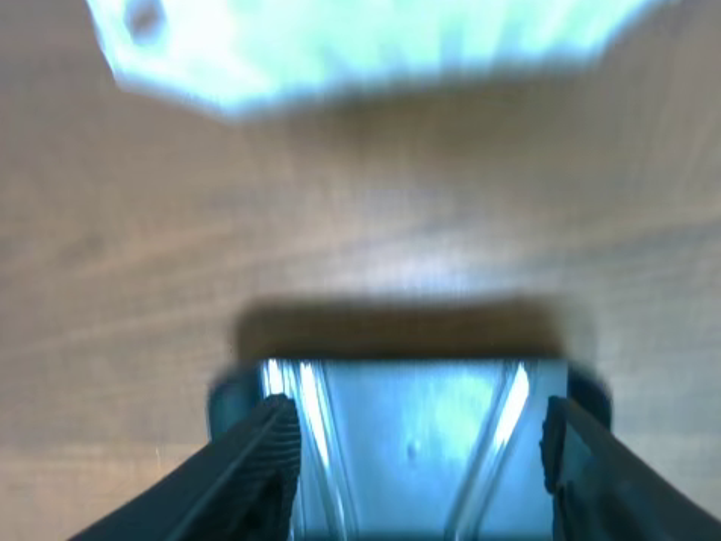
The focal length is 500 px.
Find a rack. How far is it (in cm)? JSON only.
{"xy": [362, 43], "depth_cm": 20.6}
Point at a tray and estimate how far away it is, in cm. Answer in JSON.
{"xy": [409, 359], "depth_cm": 25.8}
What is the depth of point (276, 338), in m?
0.261
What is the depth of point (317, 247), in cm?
25.4
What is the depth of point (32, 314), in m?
0.269
